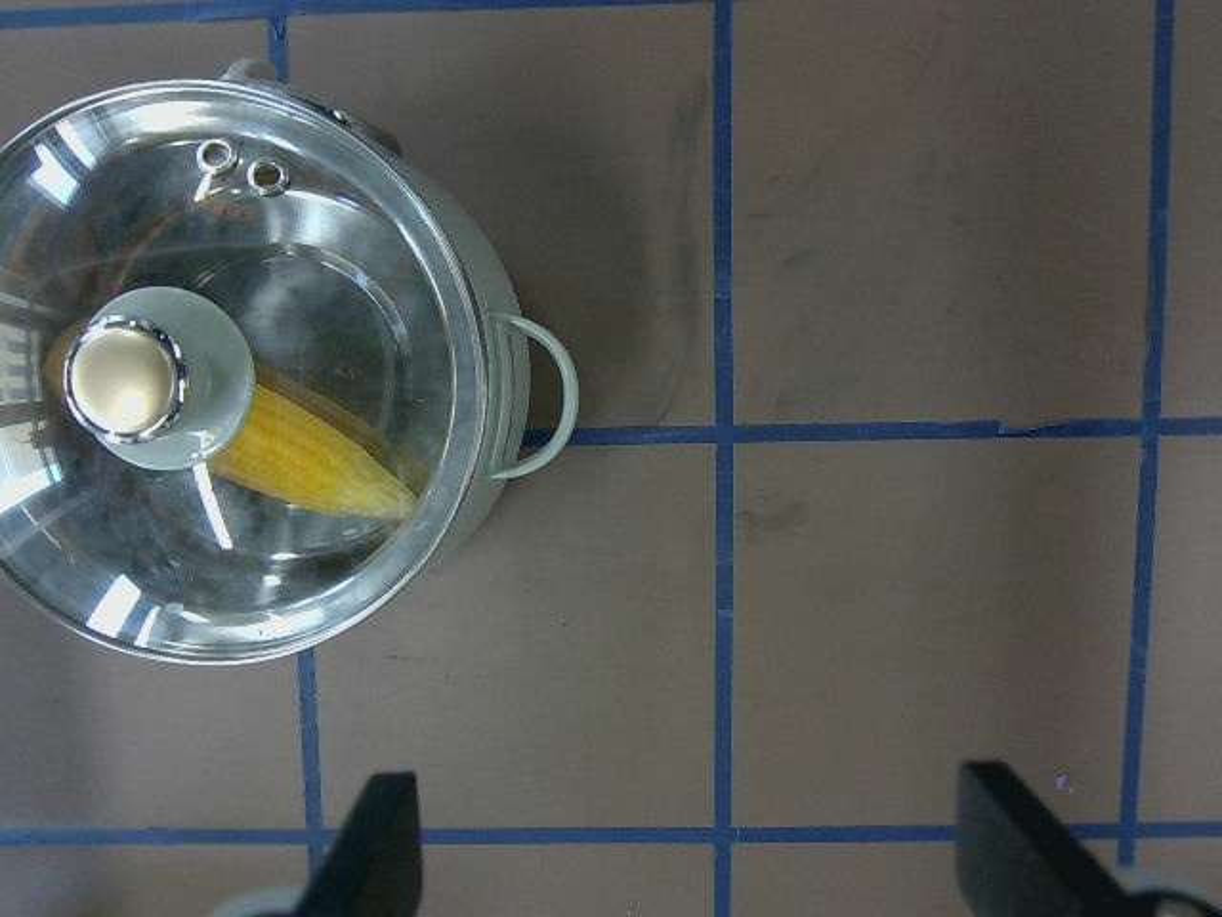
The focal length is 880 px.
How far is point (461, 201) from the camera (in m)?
0.48
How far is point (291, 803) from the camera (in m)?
0.53
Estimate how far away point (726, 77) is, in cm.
47.5
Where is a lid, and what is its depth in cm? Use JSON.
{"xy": [243, 386], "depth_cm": 32.8}
